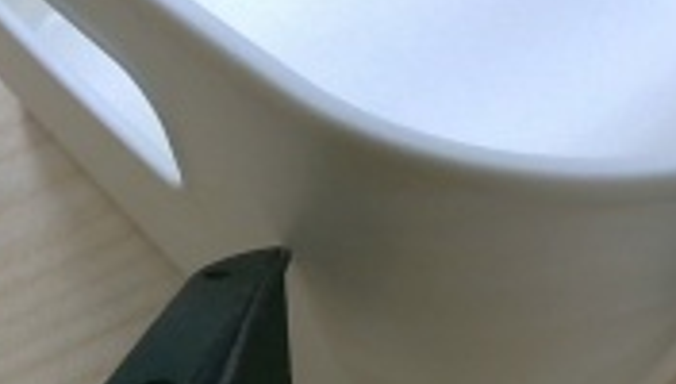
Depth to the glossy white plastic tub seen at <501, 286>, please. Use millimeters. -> The glossy white plastic tub seen at <501, 286> sits about 80 mm away.
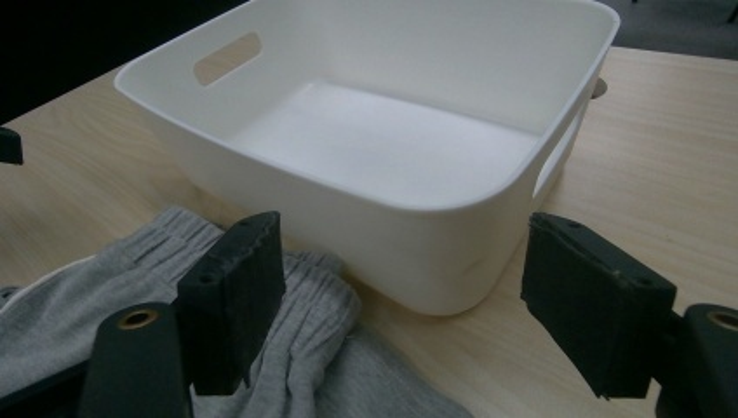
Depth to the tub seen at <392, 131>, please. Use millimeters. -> The tub seen at <392, 131> sits about 320 mm away.
